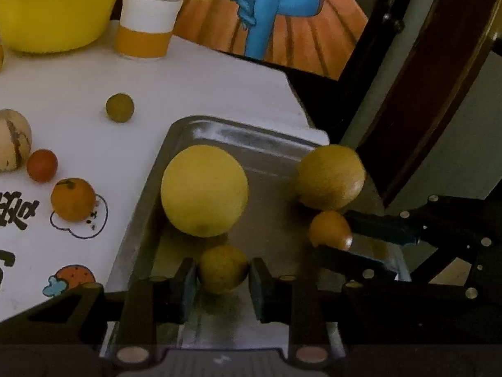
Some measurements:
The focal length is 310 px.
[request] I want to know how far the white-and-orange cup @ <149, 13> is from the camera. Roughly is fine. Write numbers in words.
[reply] Thirty-four centimetres
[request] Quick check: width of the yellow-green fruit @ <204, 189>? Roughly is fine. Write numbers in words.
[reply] Five centimetres
